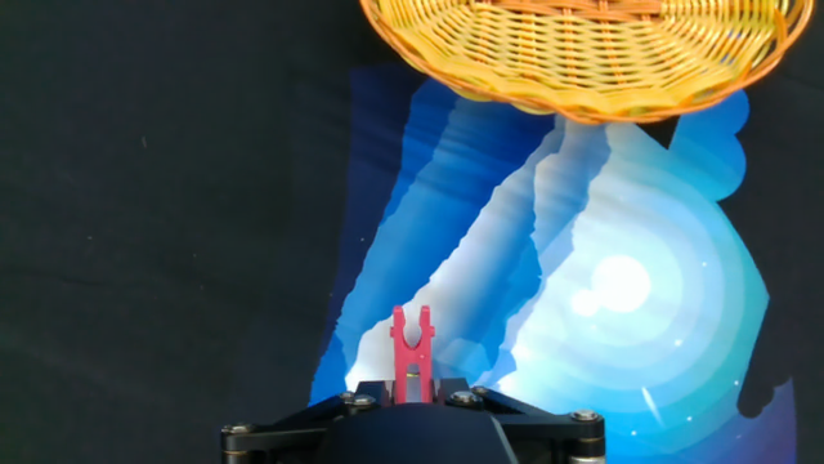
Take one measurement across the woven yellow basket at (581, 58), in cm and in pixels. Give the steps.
Real size ≈ 17.0 cm
Edge pixels: (407, 61), (779, 61)
Apparent size = 779 − 407 = 372 px
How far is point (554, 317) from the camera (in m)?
0.299
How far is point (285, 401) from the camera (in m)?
0.291
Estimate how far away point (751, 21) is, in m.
0.288
